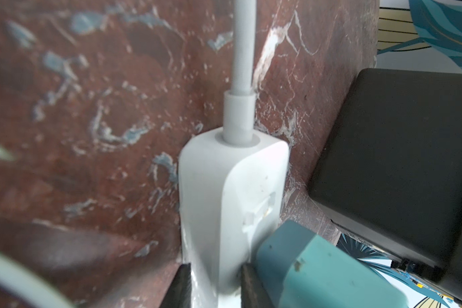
gripper lateral delta to the teal charger seen at [338, 305] - right by 39 mm
viewer distance to the teal charger seen at [338, 305] - 71 mm
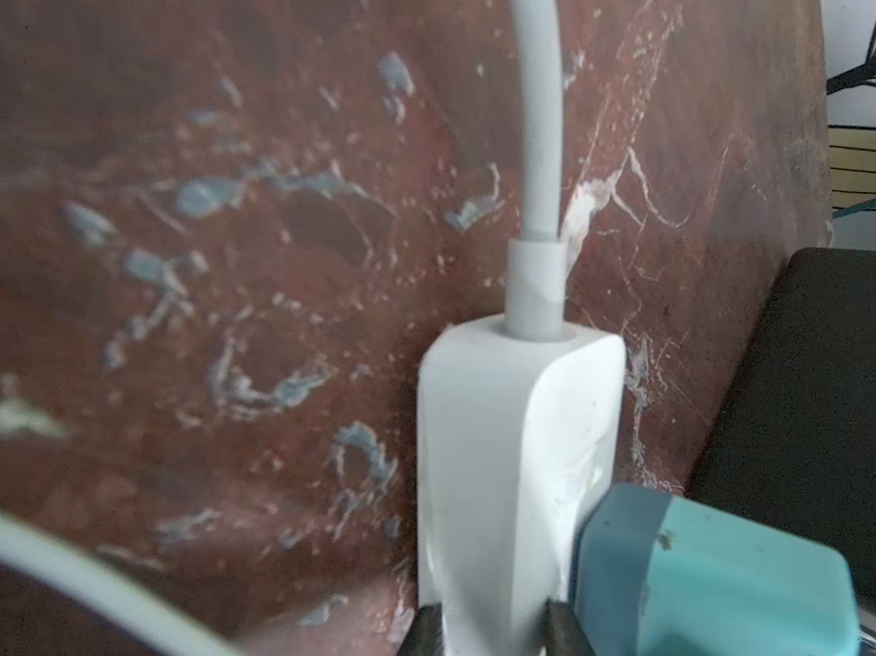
gripper lateral delta to the teal charger seen at [706, 593] - right by 38 mm
viewer distance to the teal charger seen at [706, 593] - 81 mm
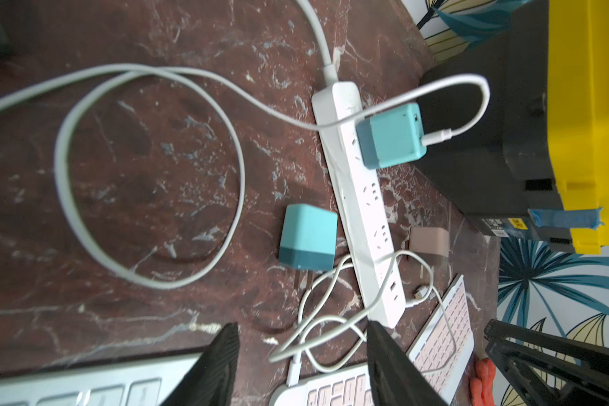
gripper lateral delta to the white power strip seen at [334, 102] - right by 28 mm
viewer distance to the white power strip seen at [334, 102] - 187 mm
